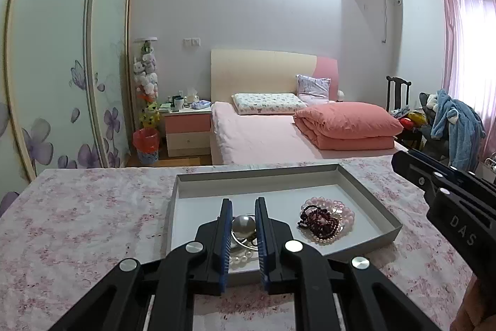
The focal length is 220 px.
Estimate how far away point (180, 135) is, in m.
2.033
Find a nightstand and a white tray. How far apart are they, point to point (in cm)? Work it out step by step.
Nightstand: pixel (188, 127), depth ≈ 201.1 cm
White tray: pixel (198, 195), depth ≈ 36.9 cm
Difference across the image ≈ 53.5 cm
Depth difference = 201.1 - 36.9 = 164.2 cm
Straight-line distance = √(difference across the image² + depth difference²) = √(53.5² + 164.2²) = 172.7 cm
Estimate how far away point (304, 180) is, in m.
0.415
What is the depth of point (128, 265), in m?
0.064
